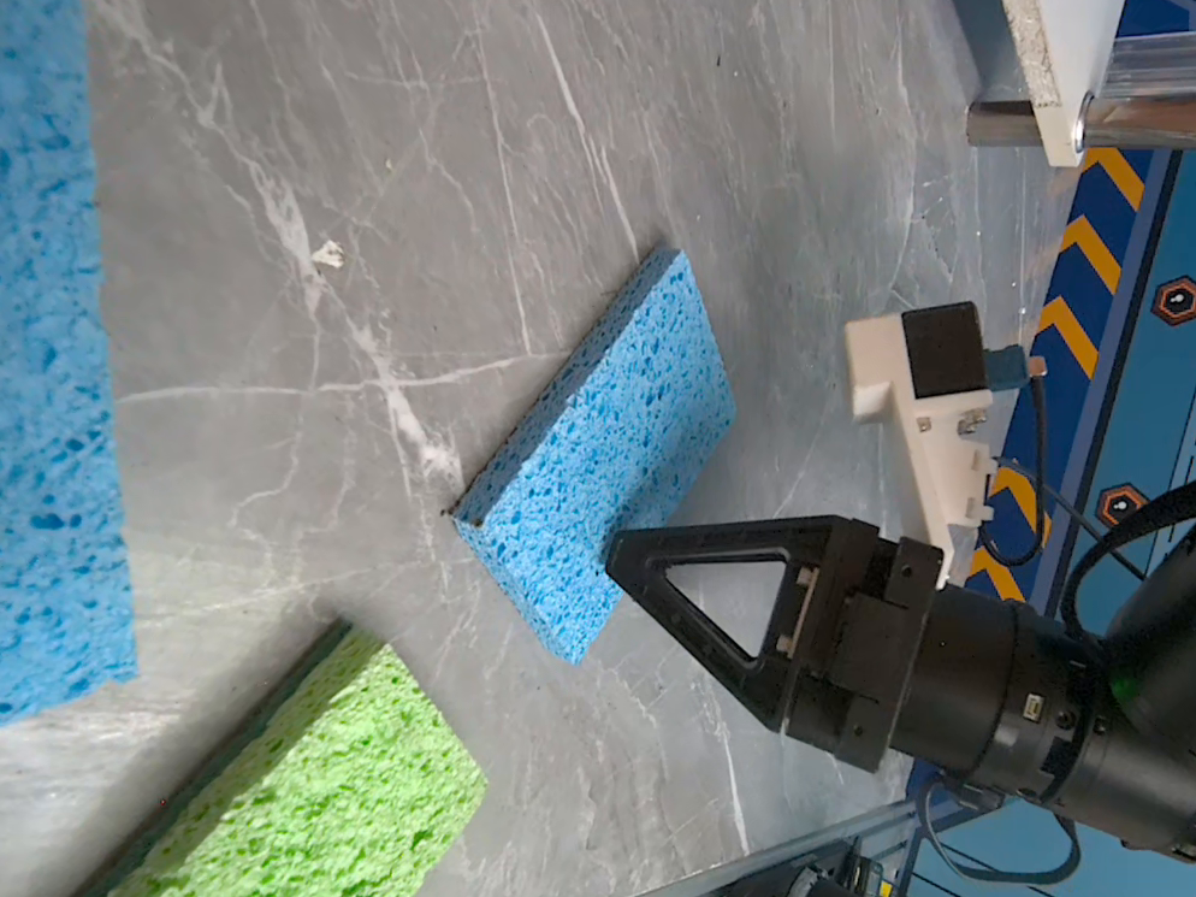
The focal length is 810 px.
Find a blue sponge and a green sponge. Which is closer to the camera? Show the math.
Blue sponge: pixel (596, 465), depth ≈ 27.0 cm
Green sponge: pixel (299, 842), depth ≈ 20.5 cm
Comparison: 20.5 < 27.0
Closer: green sponge
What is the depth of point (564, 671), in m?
0.305
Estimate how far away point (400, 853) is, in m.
0.231
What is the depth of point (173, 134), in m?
0.163
